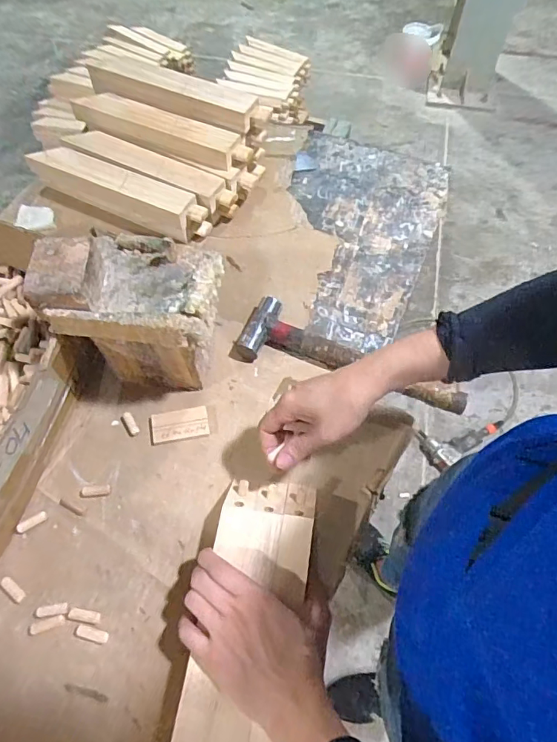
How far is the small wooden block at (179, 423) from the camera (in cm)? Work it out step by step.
Edge pixels: (150, 430), (208, 420)
Real size across the line of sight ≈ 6.9 cm
Size in pixels = √((208 − 150)² + (430 − 420)²) = 59 px
Focal length ≈ 470 px
Depth = focal length × real size ÷ size in pixels = 470 × 6.9 ÷ 59 = 55.0 cm
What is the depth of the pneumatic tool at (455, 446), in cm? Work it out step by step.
Edge pixels: (413, 432), (503, 423)
Real size across the line of sight ≈ 26.6 cm
Size in pixels = √((503 − 413)² + (432 − 423)²) = 90 px
Depth = focal length × real size ÷ size in pixels = 470 × 26.6 ÷ 90 = 138.9 cm
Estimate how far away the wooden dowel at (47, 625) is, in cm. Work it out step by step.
Edge pixels: (28, 631), (64, 617)
Real size across the line of sight ≈ 3.7 cm
Size in pixels = √((64 − 28)² + (631 − 617)²) = 39 px
Depth = focal length × real size ÷ size in pixels = 470 × 3.7 ÷ 39 = 44.6 cm
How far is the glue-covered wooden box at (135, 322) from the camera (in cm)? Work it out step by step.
Edge pixels: (22, 287), (220, 287)
Real size across the line of sight ≈ 21.7 cm
Size in pixels = 220 − 22 = 198 px
Depth = focal length × real size ÷ size in pixels = 470 × 21.7 ÷ 198 = 51.5 cm
